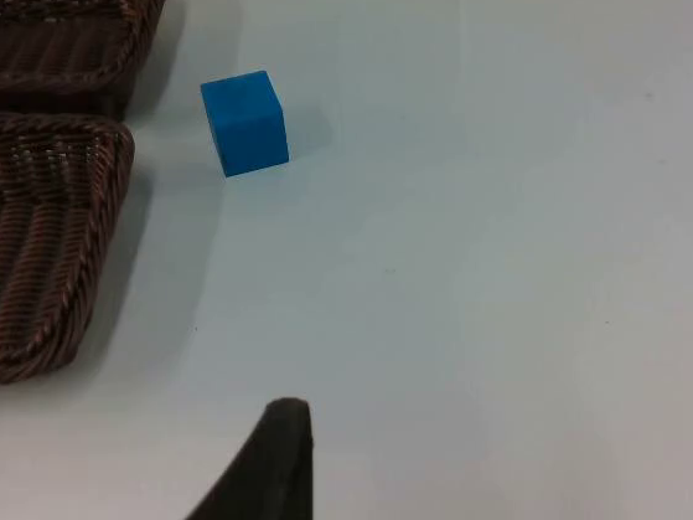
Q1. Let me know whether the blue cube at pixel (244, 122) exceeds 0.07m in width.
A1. No

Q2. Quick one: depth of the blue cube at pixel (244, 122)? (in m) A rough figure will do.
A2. 0.52m, roughly.

